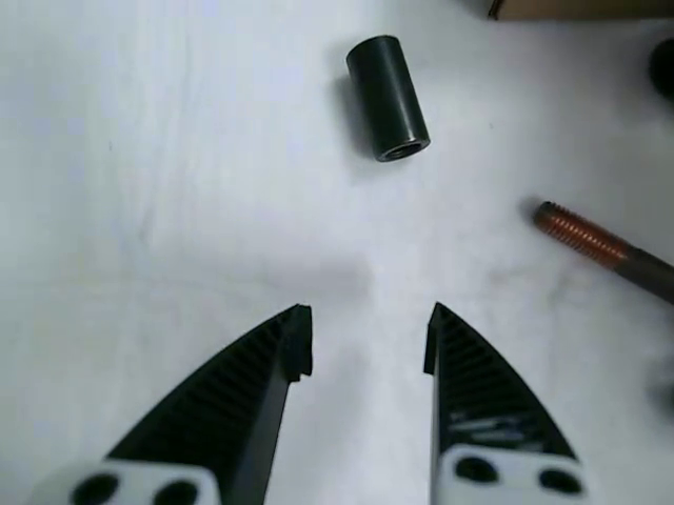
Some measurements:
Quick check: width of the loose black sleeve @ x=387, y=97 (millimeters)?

The estimated width of the loose black sleeve @ x=387, y=97 is 19 mm.

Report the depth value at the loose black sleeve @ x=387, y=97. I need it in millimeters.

The camera is separated from the loose black sleeve @ x=387, y=97 by 152 mm.

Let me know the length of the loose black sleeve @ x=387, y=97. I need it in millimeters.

Taking its longest dimension, the loose black sleeve @ x=387, y=97 measures about 40 mm.

